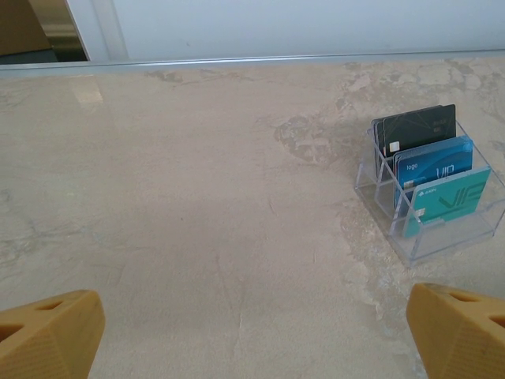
- I want to know the distance between the gripper fingertips and the card holder near (439, 237). Measure in mm. Answer in JSON.
- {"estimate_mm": 265}
- How far are you from the teal card near (450, 197)? Measure from the fingertips. Measure in mm. Answer in JSON.
- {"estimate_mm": 262}
- How far to the side of the end effector does the blue credit card near (444, 158) lie (mm)? Answer in JSON. Count left as positive.
- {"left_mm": -180}
- What depth would a depth sensor at the camera report for the blue credit card near (444, 158) (mm)? Answer in JSON.
- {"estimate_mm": 284}
